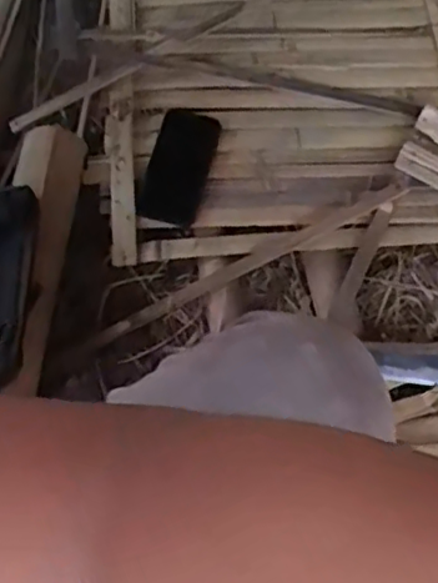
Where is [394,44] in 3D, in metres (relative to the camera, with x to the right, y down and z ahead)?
(0.254, -0.357, 1.033)

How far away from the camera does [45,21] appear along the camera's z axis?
1.12 m

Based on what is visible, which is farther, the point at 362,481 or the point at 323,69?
the point at 323,69

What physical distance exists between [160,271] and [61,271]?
130 mm

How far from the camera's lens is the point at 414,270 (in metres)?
0.96

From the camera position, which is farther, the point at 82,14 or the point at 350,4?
the point at 82,14

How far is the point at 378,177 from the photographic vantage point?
0.94m

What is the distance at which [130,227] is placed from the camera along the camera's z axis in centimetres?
93.6

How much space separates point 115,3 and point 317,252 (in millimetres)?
472

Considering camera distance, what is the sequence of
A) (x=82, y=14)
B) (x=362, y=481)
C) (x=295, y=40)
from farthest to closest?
(x=82, y=14)
(x=295, y=40)
(x=362, y=481)

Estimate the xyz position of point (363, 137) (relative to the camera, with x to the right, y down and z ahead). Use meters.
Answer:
(0.194, -0.206, 0.965)

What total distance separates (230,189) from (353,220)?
16.9 cm

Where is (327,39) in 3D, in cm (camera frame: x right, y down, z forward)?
(15.7, -36.4, 103.0)

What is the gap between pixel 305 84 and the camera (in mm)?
1002

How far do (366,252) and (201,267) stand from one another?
21.3cm

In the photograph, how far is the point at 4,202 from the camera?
2.705 feet

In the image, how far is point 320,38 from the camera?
102.9 cm

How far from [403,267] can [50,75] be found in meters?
0.60

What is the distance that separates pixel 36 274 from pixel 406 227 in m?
0.47

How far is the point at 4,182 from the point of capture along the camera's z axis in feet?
3.12

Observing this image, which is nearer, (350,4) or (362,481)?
(362,481)

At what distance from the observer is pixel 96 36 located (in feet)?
3.27

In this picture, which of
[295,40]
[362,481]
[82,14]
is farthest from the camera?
[82,14]
